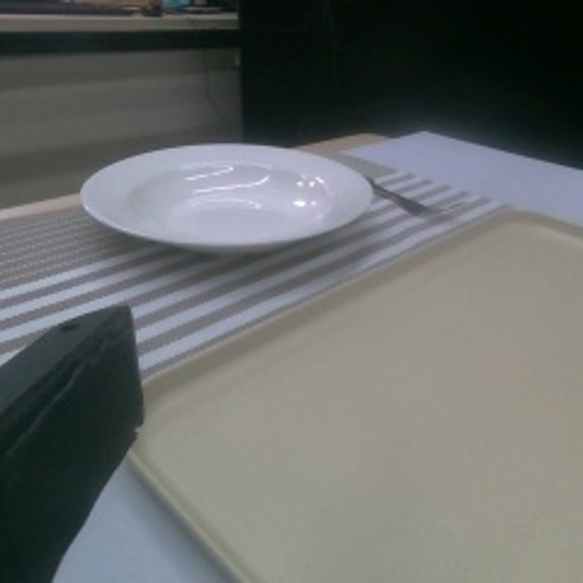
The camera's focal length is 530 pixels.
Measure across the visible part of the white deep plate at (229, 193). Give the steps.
Physical size ≈ 20.5 cm
Edges: (81, 199), (372, 199)
Size in pixels = 372 - 81 = 291 px
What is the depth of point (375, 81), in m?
1.325
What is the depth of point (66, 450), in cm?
6.9
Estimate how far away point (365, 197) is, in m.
0.395
